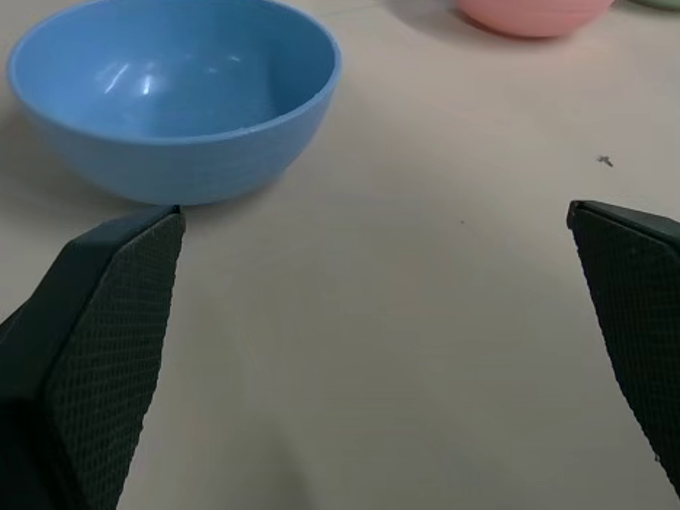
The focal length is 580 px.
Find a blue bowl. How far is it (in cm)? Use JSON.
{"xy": [175, 92], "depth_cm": 28.5}
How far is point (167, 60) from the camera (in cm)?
29.1
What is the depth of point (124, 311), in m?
0.074
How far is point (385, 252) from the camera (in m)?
0.230
